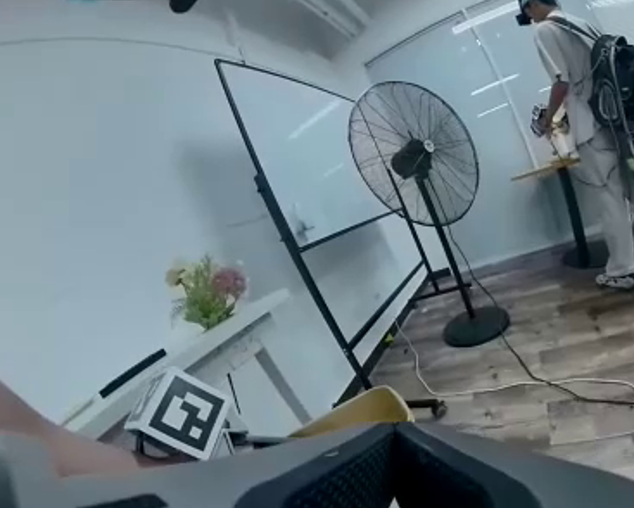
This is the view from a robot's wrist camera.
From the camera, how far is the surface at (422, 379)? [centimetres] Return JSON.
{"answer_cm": 114.8}
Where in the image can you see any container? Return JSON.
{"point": [358, 408]}
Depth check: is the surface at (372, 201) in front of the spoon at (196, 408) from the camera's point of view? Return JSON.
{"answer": null}
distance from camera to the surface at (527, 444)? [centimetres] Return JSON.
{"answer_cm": 49.3}
